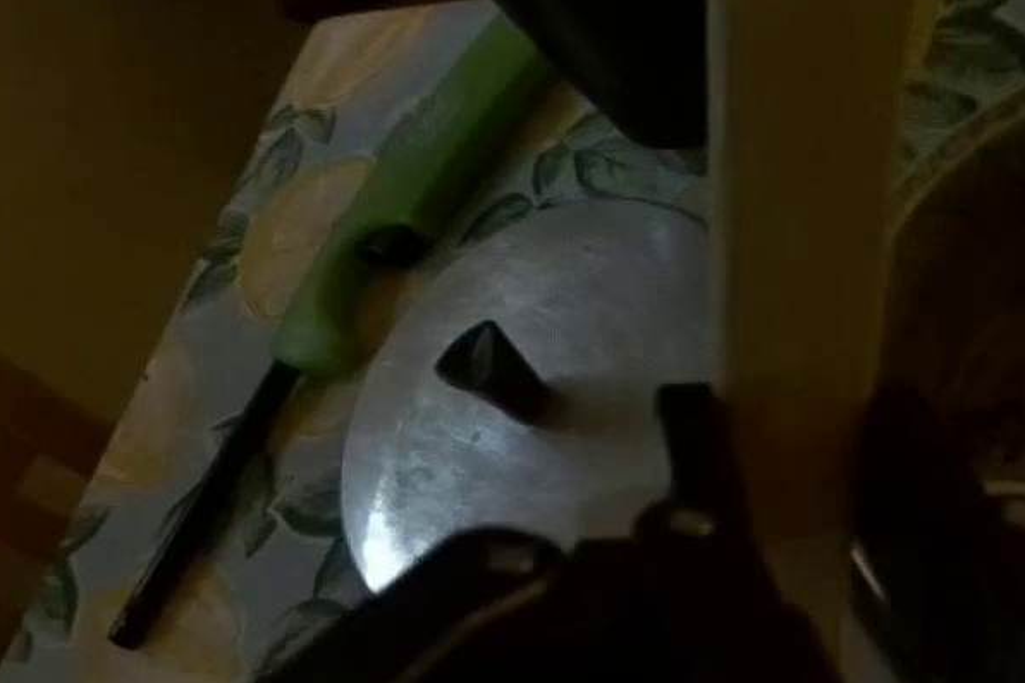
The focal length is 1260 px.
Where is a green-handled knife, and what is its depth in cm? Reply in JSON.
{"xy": [449, 140], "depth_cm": 48.4}
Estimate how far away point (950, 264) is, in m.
0.330
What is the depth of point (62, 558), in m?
0.512
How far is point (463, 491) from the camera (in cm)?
38.5
